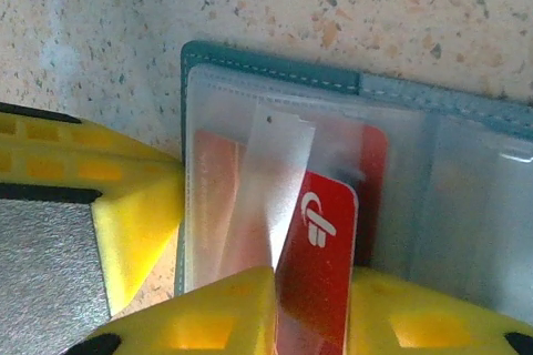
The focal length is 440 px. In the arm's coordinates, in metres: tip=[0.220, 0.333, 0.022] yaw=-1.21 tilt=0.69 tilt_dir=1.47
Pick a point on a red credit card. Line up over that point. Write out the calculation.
Red credit card: at (313, 277)
Spot straight below the gripper: (309, 287)
Error right in the image ≈ 0.003 m
Error up in the image ≈ 0.004 m
Image right, in the arm's axes = (cos(yaw), sin(yaw)) = (cos(-1.21), sin(-1.21)) = (0.353, -0.936)
Image up, in the arm's axes = (-sin(yaw), cos(yaw)) = (0.936, 0.353)
Move = error right · image right + error up · image up = 0.003 · (0.353, -0.936) + 0.004 · (0.936, 0.353) = (0.005, -0.001) m
Goal = tip + move = (0.220, 0.333) + (0.005, -0.001) = (0.225, 0.332) m
Length of the move = √(0.005² + (-0.001)²) = 0.005 m
Already lined up (within 0.02 m)? 0.005 < 0.02, so yes
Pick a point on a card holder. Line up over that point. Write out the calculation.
Card holder: at (516, 210)
Spot straight below the gripper: (309, 287)
Error right in the image ≈ 0.037 m
Error up in the image ≈ 0.021 m
Image right, in the arm's axes = (cos(yaw), sin(yaw)) = (cos(-1.21), sin(-1.21)) = (0.353, -0.936)
Image up, in the arm's axes = (-sin(yaw), cos(yaw)) = (0.936, 0.353)
Move = error right · image right + error up · image up = 0.037 · (0.353, -0.936) + 0.021 · (0.936, 0.353) = (0.033, -0.027) m
Goal = tip + move = (0.220, 0.333) + (0.033, -0.027) = (0.253, 0.306) m
Length of the move = √(0.033² + (-0.027)²) = 0.043 m
Already lined up (within 0.02 m)? 0.043 ≥ 0.02, so no
